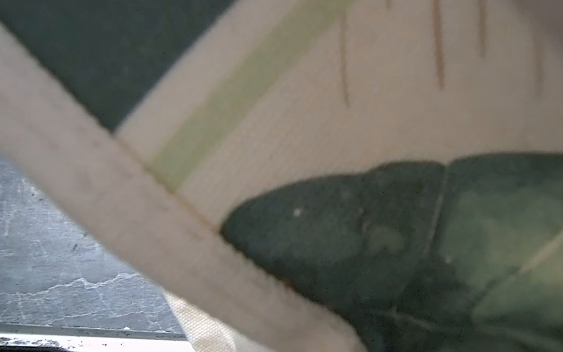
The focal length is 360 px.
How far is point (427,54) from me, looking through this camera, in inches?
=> approximately 2.4 in
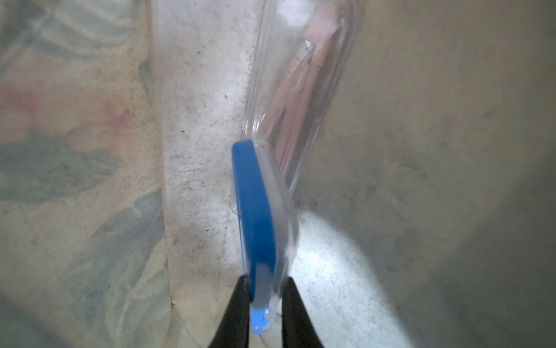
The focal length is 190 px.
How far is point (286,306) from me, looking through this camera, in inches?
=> approximately 2.9 in
